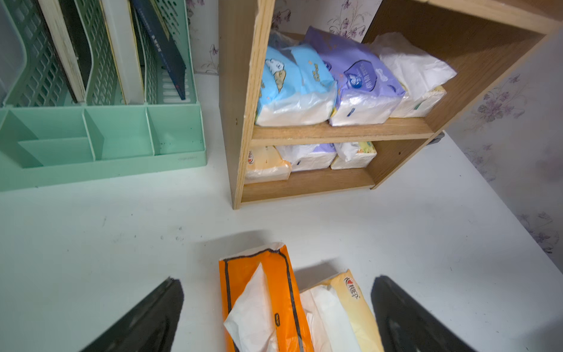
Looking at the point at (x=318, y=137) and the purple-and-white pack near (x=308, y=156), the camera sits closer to the point at (x=318, y=137).
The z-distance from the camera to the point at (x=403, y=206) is 18 inches.
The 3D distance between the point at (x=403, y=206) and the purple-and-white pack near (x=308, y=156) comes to 11 inches.
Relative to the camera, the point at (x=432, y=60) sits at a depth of 11 inches.
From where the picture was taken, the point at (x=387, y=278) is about 4 inches away.
